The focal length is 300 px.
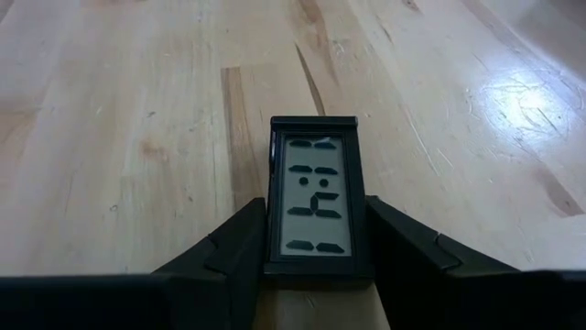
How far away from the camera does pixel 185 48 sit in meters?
0.172

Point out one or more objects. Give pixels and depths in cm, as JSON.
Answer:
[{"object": "flat black rectangle", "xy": [316, 197], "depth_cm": 10.2}]

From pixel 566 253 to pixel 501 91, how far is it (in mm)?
83

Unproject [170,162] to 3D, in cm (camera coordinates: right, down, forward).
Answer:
(-5.2, -0.1, 12.9)

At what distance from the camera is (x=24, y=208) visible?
0.381 feet

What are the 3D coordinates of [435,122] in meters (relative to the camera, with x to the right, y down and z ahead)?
(0.067, -0.019, 0.139)

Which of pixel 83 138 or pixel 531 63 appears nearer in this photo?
pixel 83 138

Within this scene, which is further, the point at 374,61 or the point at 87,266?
the point at 374,61

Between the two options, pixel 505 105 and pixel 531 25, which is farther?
pixel 531 25

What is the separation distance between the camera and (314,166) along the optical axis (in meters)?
0.109

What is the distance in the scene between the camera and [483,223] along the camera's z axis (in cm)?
11.1

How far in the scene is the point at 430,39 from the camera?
17.5 centimetres

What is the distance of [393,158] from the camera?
128mm

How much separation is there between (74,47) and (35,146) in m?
0.073

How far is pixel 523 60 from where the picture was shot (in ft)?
0.538

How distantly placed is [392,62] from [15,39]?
221 millimetres

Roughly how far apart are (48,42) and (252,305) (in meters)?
0.197

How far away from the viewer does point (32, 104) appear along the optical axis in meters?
0.147
